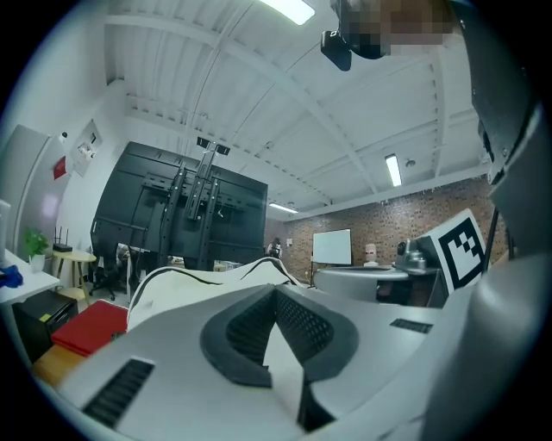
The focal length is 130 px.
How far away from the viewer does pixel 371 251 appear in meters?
2.864

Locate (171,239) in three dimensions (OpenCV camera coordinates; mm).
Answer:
(-608, 124, 640)

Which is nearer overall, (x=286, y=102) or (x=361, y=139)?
(x=286, y=102)

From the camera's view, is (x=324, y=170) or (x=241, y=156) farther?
(x=324, y=170)

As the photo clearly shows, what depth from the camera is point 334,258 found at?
3317 millimetres

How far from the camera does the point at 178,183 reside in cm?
64.5

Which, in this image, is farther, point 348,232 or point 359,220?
point 359,220

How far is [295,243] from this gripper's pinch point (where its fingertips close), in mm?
5386

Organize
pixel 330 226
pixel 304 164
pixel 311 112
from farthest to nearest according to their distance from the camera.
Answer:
pixel 330 226 > pixel 304 164 > pixel 311 112

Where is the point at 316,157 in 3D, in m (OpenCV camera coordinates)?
(0.867, -1.286, 2.496)

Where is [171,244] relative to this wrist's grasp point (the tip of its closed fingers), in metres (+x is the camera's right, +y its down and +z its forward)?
(-0.613, 0.095, 0.524)

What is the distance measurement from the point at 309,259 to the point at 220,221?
437.9 centimetres

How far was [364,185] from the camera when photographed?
131.52 inches

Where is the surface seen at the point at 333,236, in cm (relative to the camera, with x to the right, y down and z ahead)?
(164.6, 50.1, 349.7)

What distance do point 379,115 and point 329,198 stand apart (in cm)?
318.3

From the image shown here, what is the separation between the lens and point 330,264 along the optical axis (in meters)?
3.448

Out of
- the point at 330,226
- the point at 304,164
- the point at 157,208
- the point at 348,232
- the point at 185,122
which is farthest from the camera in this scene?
the point at 330,226

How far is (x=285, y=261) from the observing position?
551.9cm

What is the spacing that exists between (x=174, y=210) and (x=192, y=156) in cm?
272.8

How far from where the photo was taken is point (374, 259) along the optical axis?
9.185ft

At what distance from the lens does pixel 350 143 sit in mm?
2022

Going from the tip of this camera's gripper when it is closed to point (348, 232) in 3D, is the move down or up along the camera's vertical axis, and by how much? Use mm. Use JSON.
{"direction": "down", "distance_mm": 323}

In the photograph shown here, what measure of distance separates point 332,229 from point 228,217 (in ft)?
13.169

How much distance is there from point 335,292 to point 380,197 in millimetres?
4292

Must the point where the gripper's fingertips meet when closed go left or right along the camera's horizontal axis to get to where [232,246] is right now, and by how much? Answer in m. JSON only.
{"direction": "left", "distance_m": 0.306}

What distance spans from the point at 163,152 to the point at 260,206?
0.888 meters

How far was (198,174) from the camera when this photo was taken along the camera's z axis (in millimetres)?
756
